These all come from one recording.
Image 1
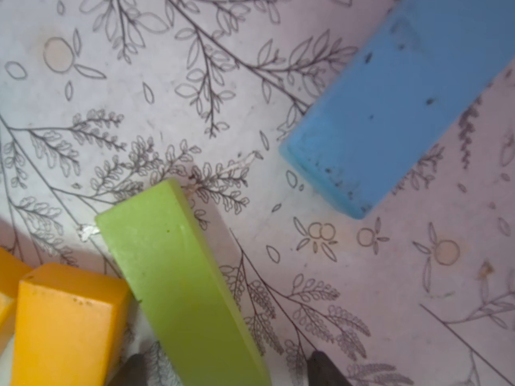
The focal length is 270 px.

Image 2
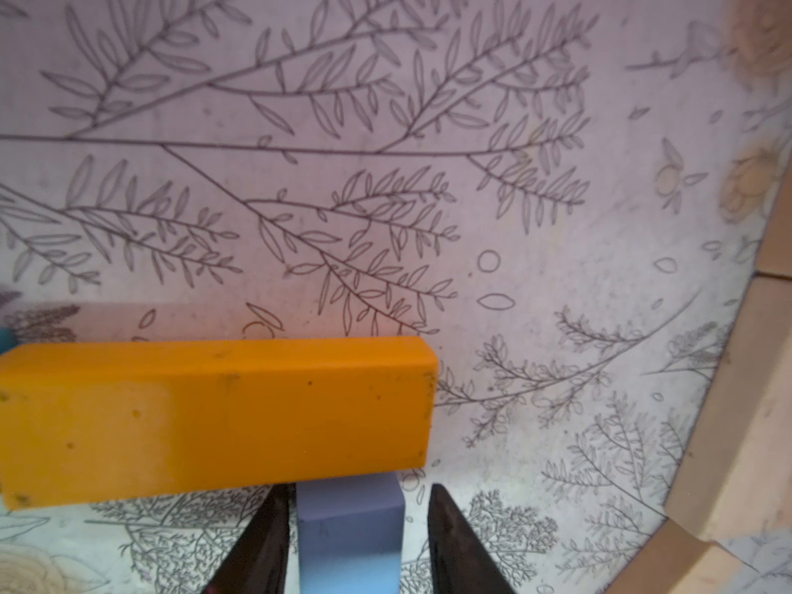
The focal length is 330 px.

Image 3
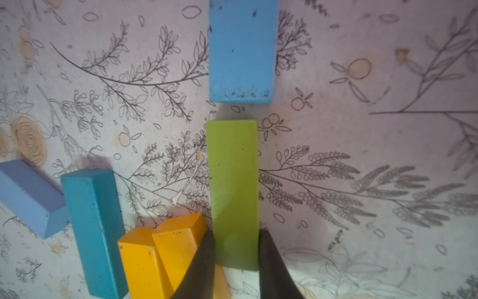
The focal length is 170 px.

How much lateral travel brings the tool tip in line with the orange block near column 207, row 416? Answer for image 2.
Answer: 32 mm left
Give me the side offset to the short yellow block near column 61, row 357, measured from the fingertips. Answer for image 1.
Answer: 51 mm left
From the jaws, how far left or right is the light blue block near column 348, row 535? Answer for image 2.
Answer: 3 mm left
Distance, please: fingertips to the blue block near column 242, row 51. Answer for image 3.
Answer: 91 mm
